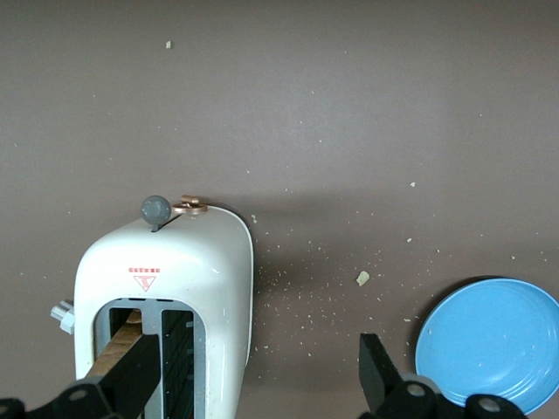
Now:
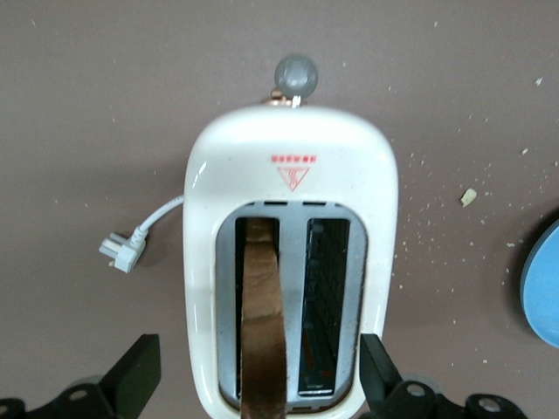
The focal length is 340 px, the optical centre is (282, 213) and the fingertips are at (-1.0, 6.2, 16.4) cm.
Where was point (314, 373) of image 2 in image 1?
out of view
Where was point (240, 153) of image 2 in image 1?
[108, 266]
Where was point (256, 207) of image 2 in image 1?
[123, 301]
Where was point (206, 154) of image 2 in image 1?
[86, 265]
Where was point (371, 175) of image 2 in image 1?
[202, 281]
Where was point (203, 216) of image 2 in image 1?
[84, 307]
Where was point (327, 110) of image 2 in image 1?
[174, 234]
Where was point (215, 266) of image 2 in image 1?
[93, 343]
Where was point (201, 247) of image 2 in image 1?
[83, 329]
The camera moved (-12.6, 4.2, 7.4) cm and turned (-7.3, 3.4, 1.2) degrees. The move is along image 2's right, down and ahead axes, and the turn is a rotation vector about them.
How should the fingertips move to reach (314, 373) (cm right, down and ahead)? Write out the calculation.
Match in image 1: out of view, so can't triangulate
Depth ≈ 23.2 cm
Right of the camera = (x - centre x) · depth / focal length = (314 - 282) · 23.2 / 340 = 2.2 cm
Down from the camera = (y - centre y) · depth / focal length = (373 - 213) · 23.2 / 340 = 10.9 cm
Offset = (right, down, depth) - fingertips = (2.2, 10.9, 23.2) - (-1.0, 6.2, 16.4) = (3.2, 4.7, 6.8) cm
Between the fingers? no
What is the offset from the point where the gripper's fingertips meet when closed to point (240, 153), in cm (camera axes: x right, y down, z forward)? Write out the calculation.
Match in image 1: (108, 266)
Lens distortion: small
With the camera's turn undone = (108, 266) rotated by (7.3, -3.4, -1.2) degrees = (85, 227)
Parallax in x = 85 - 240 = -155 px
Pixels from centre = 85 - 282 = -197 px
Depth = (focal length · move right - pixels from centre · move ahead) / parallax = (340 · (-12.6) - (-197) · 7.4) / (-155) = (-4284 - (-1457.8)) / (-155) = -2826.2 / (-155) = 18.2 cm
Right of the camera = (x - centre x) · depth / focal length = (240 - 282) · 18.2 / 340 = -2.2 cm
Down from the camera = (y - centre y) · depth / focal length = (153 - 213) · 18.2 / 340 = -3.2 cm
Offset = (right, down, depth) - fingertips = (-2.2, -3.2, 18.2) - (-1.0, 6.2, 16.4) = (-1.2, -9.4, 1.8) cm
Between the fingers? no
